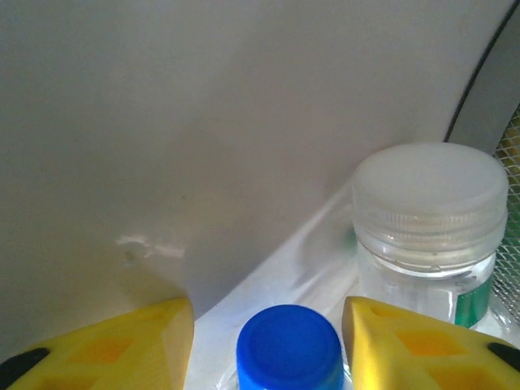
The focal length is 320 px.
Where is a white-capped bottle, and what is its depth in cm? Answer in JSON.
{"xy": [431, 219], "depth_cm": 8.4}
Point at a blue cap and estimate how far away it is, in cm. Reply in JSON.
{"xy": [288, 351], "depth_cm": 8.5}
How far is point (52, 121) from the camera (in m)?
0.053
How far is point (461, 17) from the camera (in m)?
0.097
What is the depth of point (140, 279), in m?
0.077
